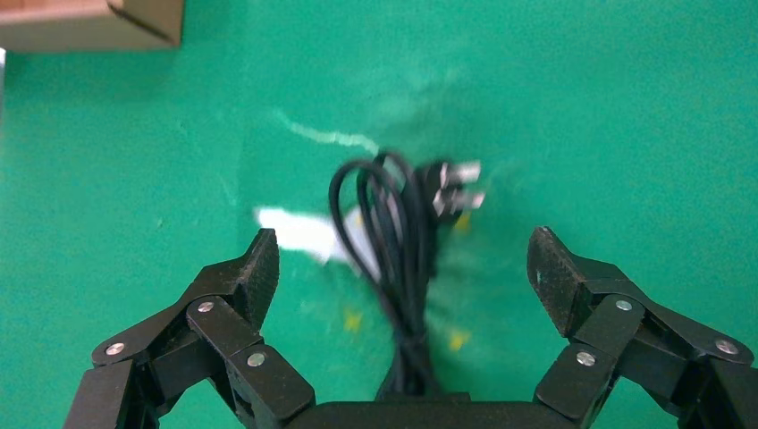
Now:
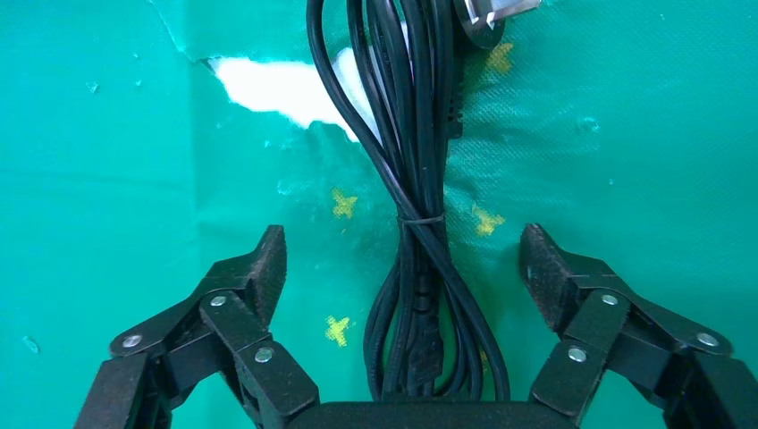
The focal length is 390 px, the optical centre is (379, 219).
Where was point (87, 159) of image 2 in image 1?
[155, 290]
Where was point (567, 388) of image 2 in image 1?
on the gripper
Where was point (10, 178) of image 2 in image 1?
[89, 300]
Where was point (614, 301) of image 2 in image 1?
on the gripper
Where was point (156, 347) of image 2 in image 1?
on the gripper
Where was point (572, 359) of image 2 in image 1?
on the gripper
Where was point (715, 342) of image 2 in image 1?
on the gripper
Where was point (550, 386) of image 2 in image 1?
on the gripper
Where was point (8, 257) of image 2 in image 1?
[73, 364]
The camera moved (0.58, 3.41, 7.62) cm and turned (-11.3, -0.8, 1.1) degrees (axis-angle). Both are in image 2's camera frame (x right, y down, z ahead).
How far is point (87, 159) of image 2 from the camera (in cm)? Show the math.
Same point in image 1: (155, 290)
Lens distortion: small
Corrected for the turn = (155, 290) rotated by (11.3, 0.8, -1.1) degrees = (167, 216)
Disparity in x = 167 - 87 = 80 px
Pixels from centre = 167 - 379 = -212 px
Depth = (focal length · move right - pixels from centre · move ahead) / disparity = (390 · 0.58 - (-212) · 7.62) / 80 = (226.2 - (-1615.44)) / 80 = 1841.64 / 80 = 23.0 cm
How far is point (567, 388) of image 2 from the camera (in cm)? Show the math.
Same point in image 1: it moves with the camera, so can't triangulate
Estimated depth ≈ 7.7 cm
